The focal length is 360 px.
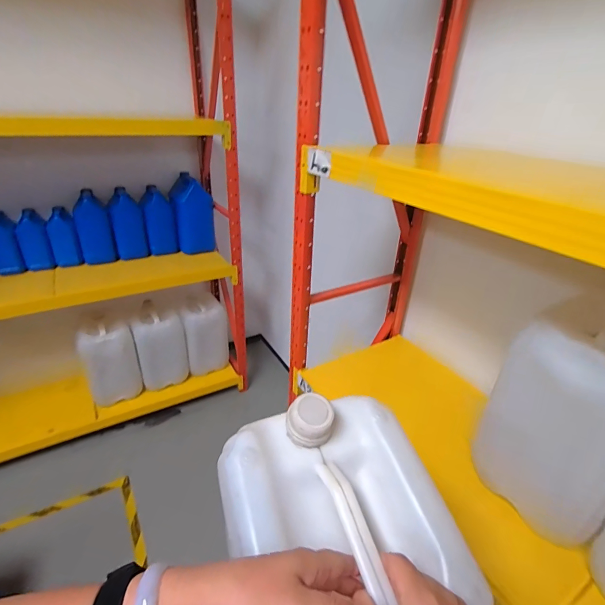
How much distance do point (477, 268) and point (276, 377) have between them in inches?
54.20

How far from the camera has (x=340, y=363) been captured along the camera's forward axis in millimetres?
1042

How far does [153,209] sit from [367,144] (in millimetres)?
1185

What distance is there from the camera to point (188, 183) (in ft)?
5.631

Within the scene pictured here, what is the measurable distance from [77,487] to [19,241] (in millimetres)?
1147

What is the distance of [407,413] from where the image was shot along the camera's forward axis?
934 mm

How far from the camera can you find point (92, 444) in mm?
1807

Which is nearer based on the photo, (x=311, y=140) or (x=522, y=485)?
(x=522, y=485)

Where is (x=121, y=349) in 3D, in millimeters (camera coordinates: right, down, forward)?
(-883, 229, 1769)

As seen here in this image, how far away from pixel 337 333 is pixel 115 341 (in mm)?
1065

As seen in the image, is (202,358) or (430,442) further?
(202,358)

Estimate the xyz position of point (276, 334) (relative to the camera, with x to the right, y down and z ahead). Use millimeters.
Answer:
(-175, 213, 2421)

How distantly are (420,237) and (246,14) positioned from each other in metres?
1.286

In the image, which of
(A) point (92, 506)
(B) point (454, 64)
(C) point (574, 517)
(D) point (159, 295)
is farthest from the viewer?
(D) point (159, 295)

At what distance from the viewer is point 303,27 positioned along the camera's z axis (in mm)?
681

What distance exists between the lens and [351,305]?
60.67 inches

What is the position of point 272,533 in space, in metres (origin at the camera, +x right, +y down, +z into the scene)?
(-0.027, 0.214, 0.335)

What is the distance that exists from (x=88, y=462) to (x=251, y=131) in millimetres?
1847

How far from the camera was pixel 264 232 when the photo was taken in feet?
7.085

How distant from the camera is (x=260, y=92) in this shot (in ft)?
5.858

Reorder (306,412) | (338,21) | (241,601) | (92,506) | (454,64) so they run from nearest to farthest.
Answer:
(241,601)
(306,412)
(338,21)
(454,64)
(92,506)

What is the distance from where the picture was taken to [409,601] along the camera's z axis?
273 mm

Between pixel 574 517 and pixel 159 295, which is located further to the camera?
pixel 159 295
